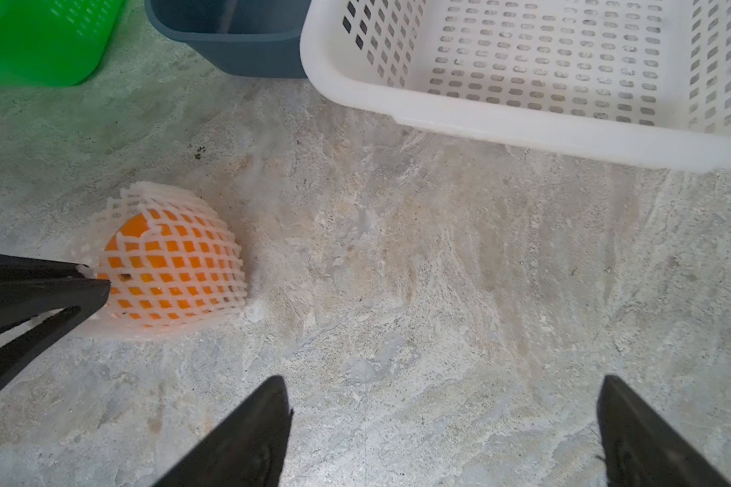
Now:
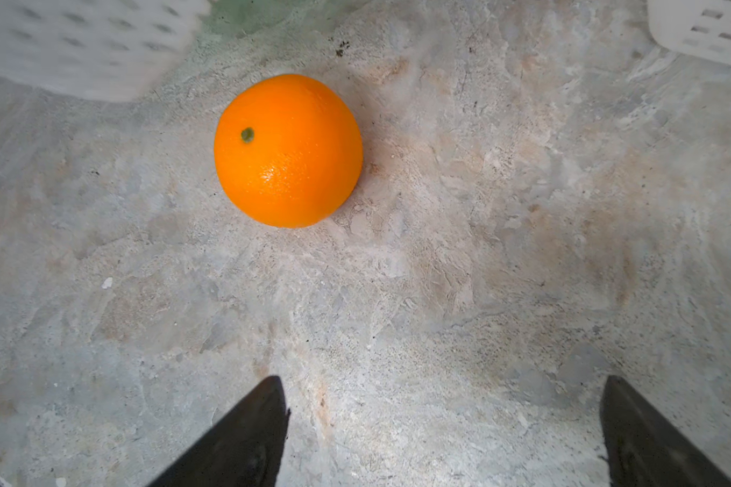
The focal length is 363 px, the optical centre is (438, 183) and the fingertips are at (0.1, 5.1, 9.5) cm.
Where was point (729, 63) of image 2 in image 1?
[454, 134]
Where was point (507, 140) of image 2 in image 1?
[328, 204]
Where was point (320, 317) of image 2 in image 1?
[201, 367]
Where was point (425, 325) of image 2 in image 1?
[284, 350]
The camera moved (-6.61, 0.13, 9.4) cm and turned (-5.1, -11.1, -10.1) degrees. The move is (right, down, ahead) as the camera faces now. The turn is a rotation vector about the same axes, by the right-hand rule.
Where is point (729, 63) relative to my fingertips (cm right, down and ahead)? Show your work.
Match in image 1: (454, 134)
Lens distortion: small
With the camera's turn undone = (454, 134) rotated by (5.1, 11.1, 10.1) degrees = (538, 109)
Shift in x = 538 - 729 = -191 px
Pixels from centre = 538 - 438 = 100 px
Depth = (focal length × move right - pixels from centre × move ahead) / shift = (363 × (-6.61) - 100 × 9.4) / (-191) = (-2399.43 - 940) / (-191) = -3339.43 / (-191) = 17.5 cm
Right of the camera ≈ 14.1 cm
Down from the camera ≈ -5.4 cm
From the fingertips = (right, down, depth) - fingertips = (14.1, -5.4, 17.5) - (0.1, 5.1, 9.5) = (14.0, -10.5, 8.0) cm
Would closing now pinch that exact spot? no
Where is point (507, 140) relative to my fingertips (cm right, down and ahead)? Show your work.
Match in image 1: (328, 204)
Lens distortion: small
With the camera's turn undone = (328, 204) rotated by (5.1, 11.1, 10.1) degrees = (402, 159)
Shift in x = 402 - 507 = -105 px
Pixels from centre = 402 - 438 = -36 px
Depth = (focal length × move right - pixels from centre × move ahead) / shift = (363 × (-6.61) - (-36) × 9.4) / (-105) = (-2399.43 - (-338.4)) / (-105) = -2061.03 / (-105) = 19.6 cm
Right of the camera = (x - centre x) × depth / focal length = (507 - 438) × 19.6 / 363 = 3.7 cm
Down from the camera = (y - centre y) × depth / focal length = (140 - 183) × 19.6 / 363 = -2.3 cm
From the fingertips = (right, down, depth) - fingertips = (3.7, -2.3, 19.6) - (0.1, 5.1, 9.5) = (3.6, -7.4, 10.1) cm
Would closing now pinch that exact spot? no
